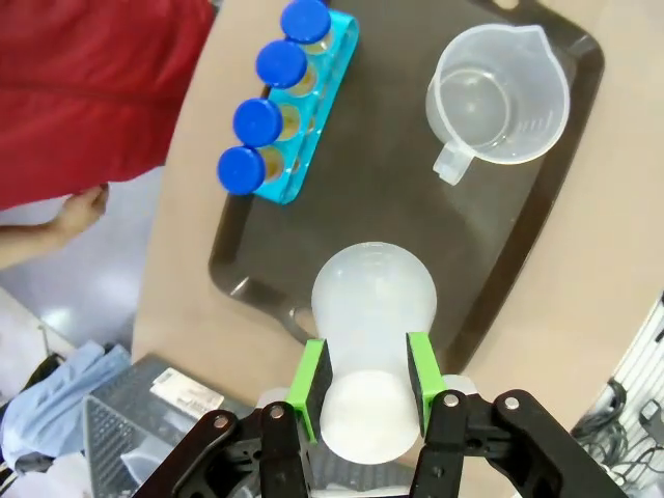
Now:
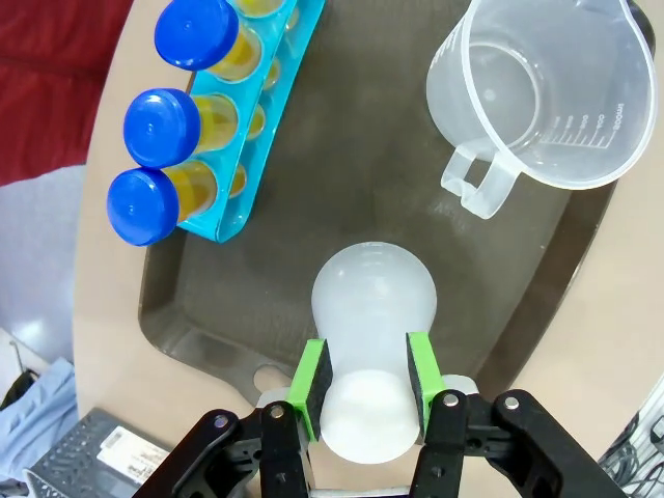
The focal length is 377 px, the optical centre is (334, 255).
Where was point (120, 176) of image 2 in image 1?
[230, 149]
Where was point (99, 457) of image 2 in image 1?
[151, 390]
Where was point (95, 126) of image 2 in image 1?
[180, 120]
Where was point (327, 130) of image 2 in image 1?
[357, 131]
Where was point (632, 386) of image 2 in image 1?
[604, 347]
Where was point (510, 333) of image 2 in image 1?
[491, 285]
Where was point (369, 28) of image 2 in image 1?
[387, 60]
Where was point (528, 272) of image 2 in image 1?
[503, 238]
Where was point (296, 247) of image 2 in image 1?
[332, 214]
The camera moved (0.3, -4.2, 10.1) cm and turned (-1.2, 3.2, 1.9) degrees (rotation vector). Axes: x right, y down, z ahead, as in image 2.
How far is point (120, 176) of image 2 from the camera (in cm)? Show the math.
In image 1: (230, 149)
Lens distortion: too large to triangulate
Depth ≈ 14.2 cm
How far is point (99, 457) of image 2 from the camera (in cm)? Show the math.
In image 1: (151, 390)
Lens distortion: too large to triangulate
Depth ≈ 28.7 cm
